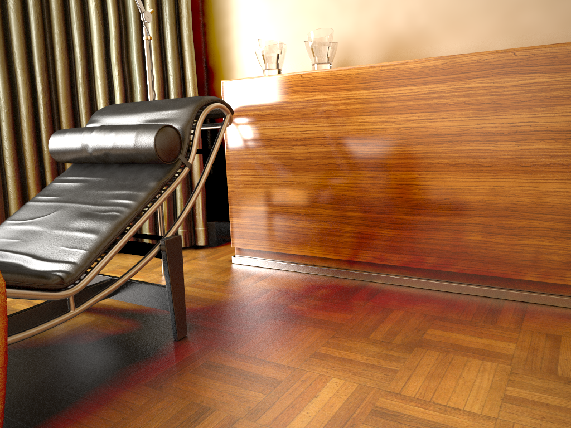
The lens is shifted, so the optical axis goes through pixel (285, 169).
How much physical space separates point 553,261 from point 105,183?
1.56 meters

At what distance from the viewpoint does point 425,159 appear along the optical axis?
6.17ft

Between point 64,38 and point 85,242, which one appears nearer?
point 85,242

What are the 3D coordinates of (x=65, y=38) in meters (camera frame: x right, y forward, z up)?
(-1.16, 2.60, 0.69)

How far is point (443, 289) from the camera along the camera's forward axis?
191 cm

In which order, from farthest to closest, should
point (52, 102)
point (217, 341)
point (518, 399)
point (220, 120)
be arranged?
1. point (220, 120)
2. point (52, 102)
3. point (217, 341)
4. point (518, 399)

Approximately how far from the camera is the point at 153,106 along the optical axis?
71.9 inches

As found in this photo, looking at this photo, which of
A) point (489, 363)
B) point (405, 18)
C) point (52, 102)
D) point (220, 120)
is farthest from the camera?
point (220, 120)

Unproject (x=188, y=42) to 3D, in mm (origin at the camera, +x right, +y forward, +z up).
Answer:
(-528, 2686, 693)

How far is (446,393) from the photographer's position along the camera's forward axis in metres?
1.22

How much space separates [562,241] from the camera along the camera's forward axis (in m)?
1.67

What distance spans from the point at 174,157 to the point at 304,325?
0.71m

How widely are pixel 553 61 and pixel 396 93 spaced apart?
54 centimetres

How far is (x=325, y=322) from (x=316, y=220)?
568 mm

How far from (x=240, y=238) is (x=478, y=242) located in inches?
43.2

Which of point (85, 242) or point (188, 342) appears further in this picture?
point (188, 342)

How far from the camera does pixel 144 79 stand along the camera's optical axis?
267 cm

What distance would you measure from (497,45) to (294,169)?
1019 mm

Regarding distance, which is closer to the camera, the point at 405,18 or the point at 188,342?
the point at 188,342

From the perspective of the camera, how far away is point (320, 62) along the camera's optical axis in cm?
219

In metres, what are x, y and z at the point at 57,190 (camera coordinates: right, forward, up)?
(-0.82, 1.76, -0.07)

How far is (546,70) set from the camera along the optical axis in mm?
1641

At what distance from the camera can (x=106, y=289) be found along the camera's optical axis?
1.39 meters
